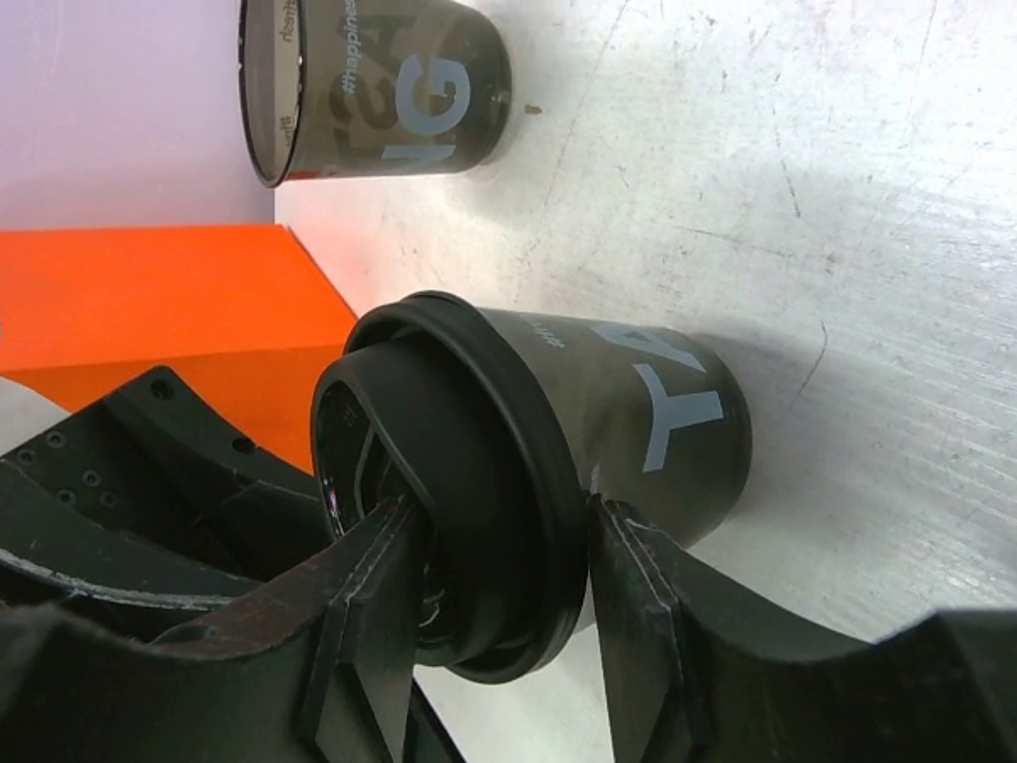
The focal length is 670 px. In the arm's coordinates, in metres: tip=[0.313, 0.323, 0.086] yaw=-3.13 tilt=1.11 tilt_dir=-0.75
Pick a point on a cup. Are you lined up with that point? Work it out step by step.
Cup: at (353, 85)
Going straight down, the gripper lands at: (733, 438)
Offset right in the image ≈ -0.113 m
Offset up in the image ≈ 0.109 m
Image right, in the arm's axes = (cos(yaw), sin(yaw)) = (cos(-3.13), sin(-3.13)) = (-1.000, -0.012)
Image up, in the arm's axes = (-sin(yaw), cos(yaw)) = (0.012, -1.000)
Move = offset right × image right + offset up × image up = -0.113 × (-1.000, -0.012) + 0.109 × (0.012, -1.000) = (0.114, -0.108) m
Target = tip + move = (0.313, 0.323) + (0.114, -0.108) = (0.427, 0.215) m
Length of the move = √(0.114² + (-0.108)²) = 0.157 m
Lined up (within 0.02 m)? 0.157 ≥ 0.02, so no
